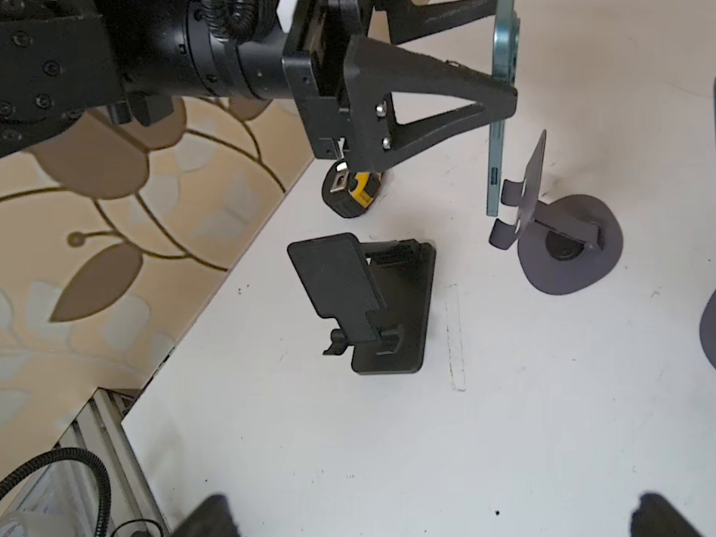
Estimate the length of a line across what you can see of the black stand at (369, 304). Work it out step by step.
Physical span ≈ 10.3 cm
Opposite edges: (310, 299), (428, 310)
Apparent span = sqrt((428 - 310)^2 + (310 - 299)^2) = 119 px
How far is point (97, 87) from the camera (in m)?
0.23
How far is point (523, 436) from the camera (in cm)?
36.3
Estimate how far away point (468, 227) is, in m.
0.47
